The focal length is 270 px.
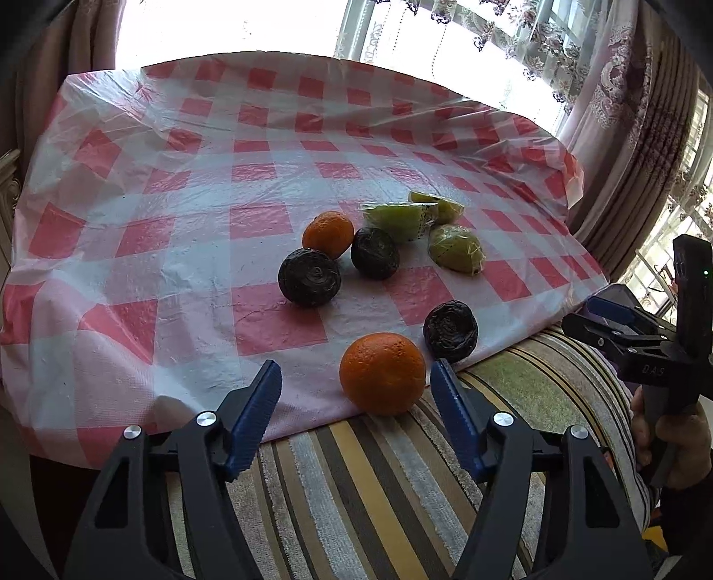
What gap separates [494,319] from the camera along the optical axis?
0.711ft

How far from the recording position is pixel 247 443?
0.07 m

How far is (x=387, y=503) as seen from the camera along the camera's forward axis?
95mm

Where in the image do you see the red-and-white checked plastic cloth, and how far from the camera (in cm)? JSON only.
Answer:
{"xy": [187, 188], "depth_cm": 25.4}

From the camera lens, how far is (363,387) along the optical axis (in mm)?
124

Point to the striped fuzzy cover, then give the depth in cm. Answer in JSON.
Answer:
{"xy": [379, 499], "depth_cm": 9.6}

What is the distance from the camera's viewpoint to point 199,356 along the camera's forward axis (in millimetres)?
141

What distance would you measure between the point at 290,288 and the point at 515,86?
1.10m

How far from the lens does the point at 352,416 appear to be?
139mm

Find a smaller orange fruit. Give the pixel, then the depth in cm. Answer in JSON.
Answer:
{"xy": [329, 234], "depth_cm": 19.0}

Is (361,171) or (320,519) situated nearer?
(320,519)

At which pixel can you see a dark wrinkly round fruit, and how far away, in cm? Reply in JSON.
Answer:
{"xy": [449, 331], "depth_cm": 17.0}

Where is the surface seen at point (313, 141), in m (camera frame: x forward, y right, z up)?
(0.422, -0.079, 0.271)

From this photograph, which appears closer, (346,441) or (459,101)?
(346,441)

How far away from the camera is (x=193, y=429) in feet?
0.21

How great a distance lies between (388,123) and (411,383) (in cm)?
60.3

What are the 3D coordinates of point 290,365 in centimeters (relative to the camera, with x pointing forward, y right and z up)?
(15.3, -3.9, -4.0)

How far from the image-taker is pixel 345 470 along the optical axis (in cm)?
11.0

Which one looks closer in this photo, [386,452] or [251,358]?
[386,452]

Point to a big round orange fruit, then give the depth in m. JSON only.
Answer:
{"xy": [382, 372], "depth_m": 0.124}

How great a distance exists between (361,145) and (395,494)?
509 mm

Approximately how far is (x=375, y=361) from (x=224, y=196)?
0.24 meters
